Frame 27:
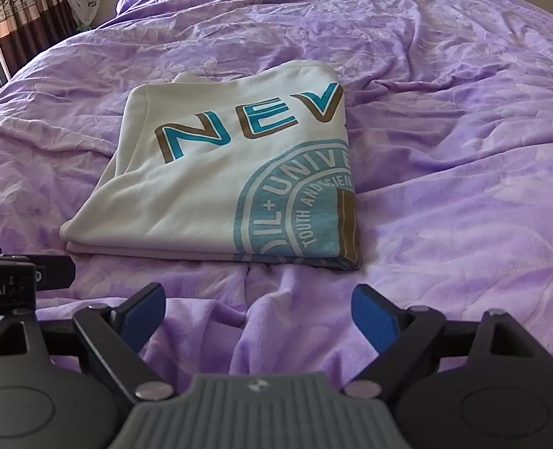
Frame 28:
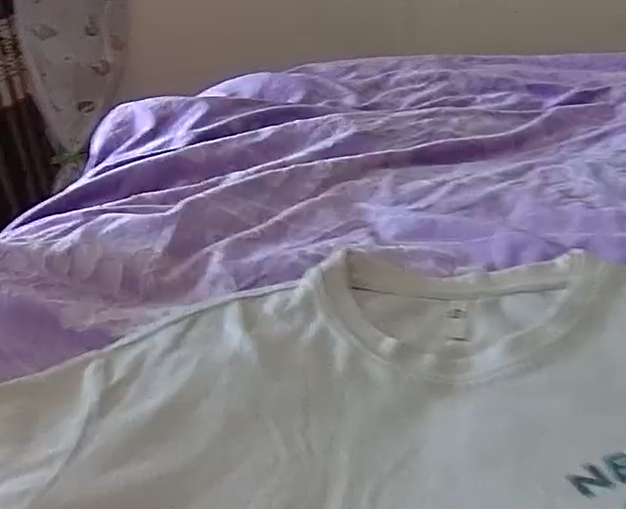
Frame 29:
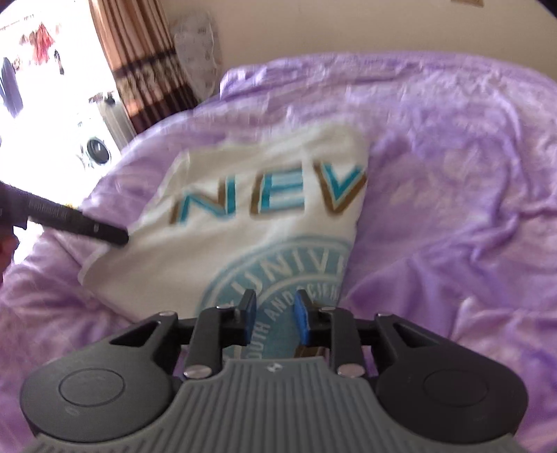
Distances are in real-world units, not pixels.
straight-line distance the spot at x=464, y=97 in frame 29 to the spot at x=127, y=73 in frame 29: 165.4 centimetres
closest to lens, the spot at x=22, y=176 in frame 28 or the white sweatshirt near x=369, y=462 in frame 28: the white sweatshirt near x=369, y=462 in frame 28
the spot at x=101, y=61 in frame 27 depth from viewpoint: 54.7 centimetres
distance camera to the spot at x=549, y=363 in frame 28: 40.0 centimetres
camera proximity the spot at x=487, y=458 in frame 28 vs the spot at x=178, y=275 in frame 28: the spot at x=487, y=458 in frame 28
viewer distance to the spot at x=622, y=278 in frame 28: 46.0 centimetres
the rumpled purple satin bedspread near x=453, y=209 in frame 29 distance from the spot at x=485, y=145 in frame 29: 16.2 centimetres
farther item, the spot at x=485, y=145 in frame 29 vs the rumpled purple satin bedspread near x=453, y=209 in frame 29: the spot at x=485, y=145 in frame 29
